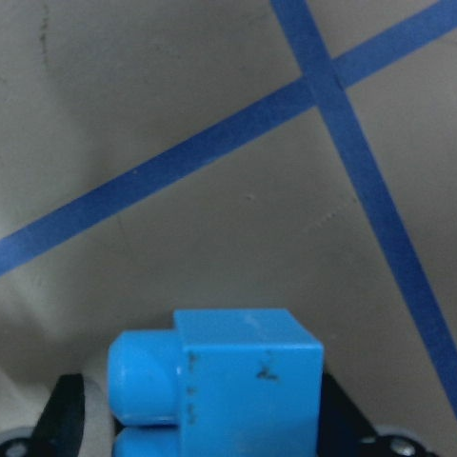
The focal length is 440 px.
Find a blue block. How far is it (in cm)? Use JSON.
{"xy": [233, 376], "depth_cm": 11.5}
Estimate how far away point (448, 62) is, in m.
0.140
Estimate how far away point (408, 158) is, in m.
0.143
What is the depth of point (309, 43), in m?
0.136
